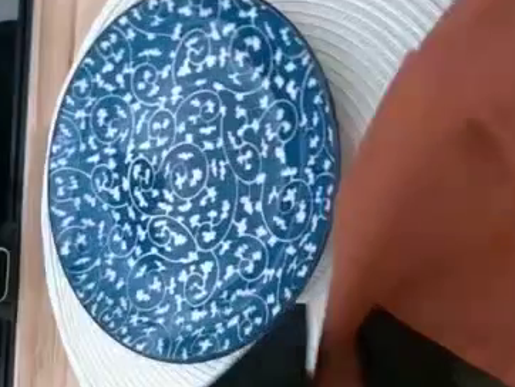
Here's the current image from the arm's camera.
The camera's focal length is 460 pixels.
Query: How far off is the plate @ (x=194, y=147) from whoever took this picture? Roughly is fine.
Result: 10 in.
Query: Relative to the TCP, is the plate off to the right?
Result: No.
